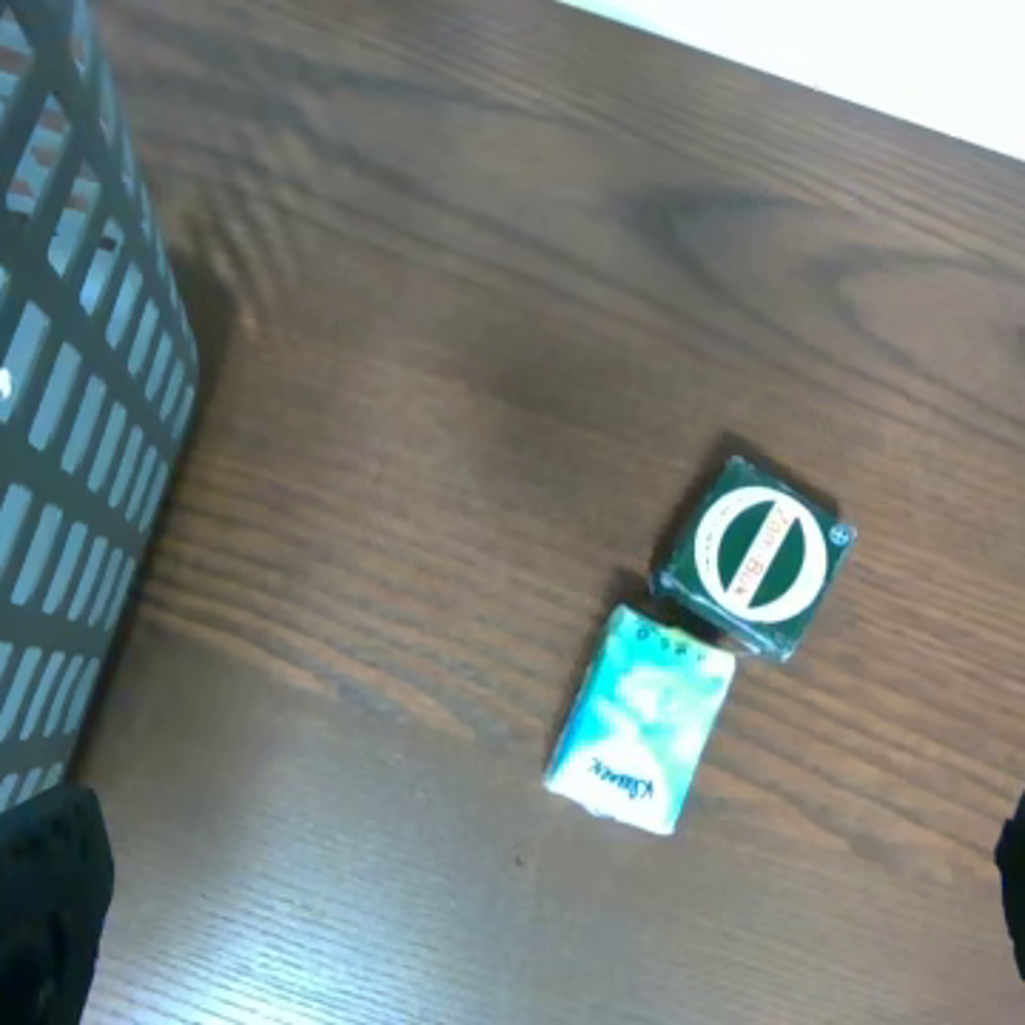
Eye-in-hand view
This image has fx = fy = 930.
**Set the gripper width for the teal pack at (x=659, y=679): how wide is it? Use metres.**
0.050 metres.

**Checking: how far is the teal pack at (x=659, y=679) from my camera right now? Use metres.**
0.355 metres.

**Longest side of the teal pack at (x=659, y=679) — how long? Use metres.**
0.076 metres.

